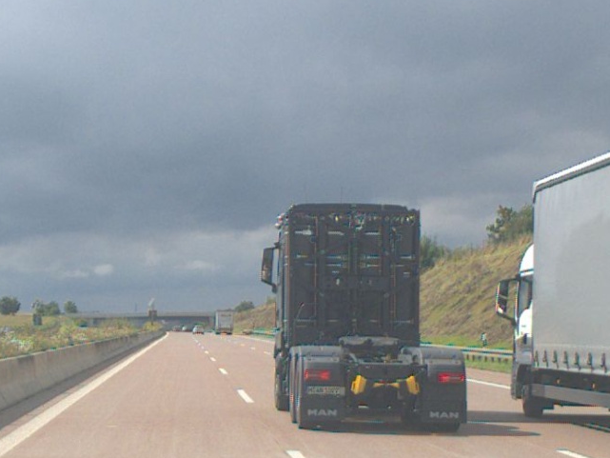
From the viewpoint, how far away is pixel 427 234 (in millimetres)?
26020

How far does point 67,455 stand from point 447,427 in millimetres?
6368

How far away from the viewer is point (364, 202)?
26124 mm

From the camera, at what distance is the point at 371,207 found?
1026 inches

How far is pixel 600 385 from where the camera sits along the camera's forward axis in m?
25.1

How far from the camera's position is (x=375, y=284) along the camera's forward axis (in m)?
25.8

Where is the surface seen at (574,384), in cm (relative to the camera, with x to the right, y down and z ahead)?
(435, 240, 2517)

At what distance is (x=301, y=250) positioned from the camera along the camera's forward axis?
25.8 m

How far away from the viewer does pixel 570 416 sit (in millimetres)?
27048

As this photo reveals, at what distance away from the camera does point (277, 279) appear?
92.7 feet

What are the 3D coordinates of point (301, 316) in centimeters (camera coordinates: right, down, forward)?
(-7, 140, 2575)

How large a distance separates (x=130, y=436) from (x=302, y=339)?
5482 millimetres

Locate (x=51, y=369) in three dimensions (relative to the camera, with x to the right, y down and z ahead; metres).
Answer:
(-6.41, 3.39, 38.51)

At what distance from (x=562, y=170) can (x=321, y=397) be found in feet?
19.8

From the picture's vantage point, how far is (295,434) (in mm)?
21701
